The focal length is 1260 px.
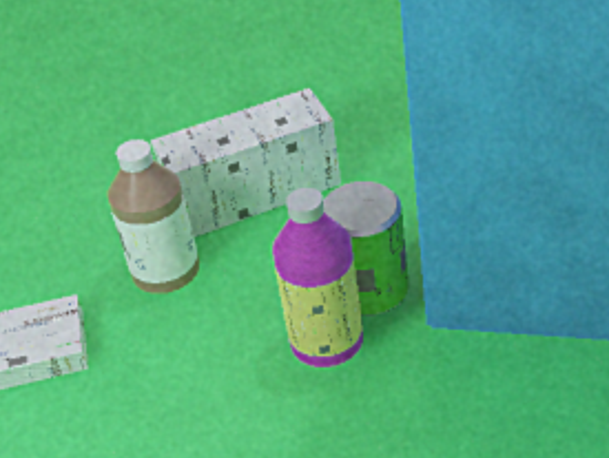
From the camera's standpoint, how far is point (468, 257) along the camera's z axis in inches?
43.00

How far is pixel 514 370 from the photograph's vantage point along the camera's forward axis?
3.658 ft

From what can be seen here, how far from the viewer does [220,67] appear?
1510 millimetres

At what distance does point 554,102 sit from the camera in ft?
3.138

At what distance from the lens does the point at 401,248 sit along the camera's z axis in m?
1.153

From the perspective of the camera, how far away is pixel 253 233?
1290 millimetres

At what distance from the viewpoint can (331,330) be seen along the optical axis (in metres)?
1.115
